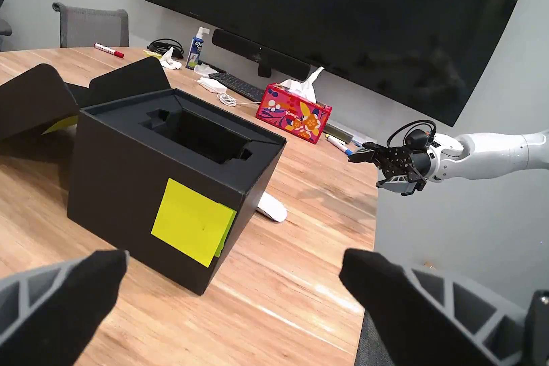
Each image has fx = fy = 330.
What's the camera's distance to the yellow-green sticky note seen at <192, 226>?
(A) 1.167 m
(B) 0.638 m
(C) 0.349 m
(C) 0.349 m
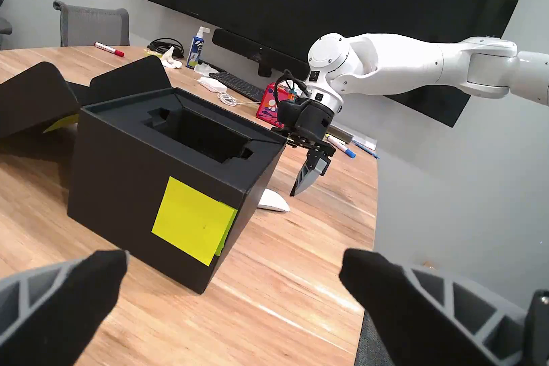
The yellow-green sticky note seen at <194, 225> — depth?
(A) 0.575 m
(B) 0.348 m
(B) 0.348 m
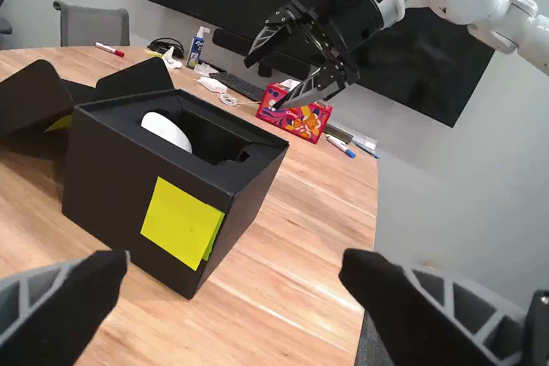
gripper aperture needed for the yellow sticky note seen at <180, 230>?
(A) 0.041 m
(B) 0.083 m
(B) 0.083 m
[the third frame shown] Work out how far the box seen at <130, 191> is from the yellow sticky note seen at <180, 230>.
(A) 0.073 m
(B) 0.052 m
(A) 0.073 m
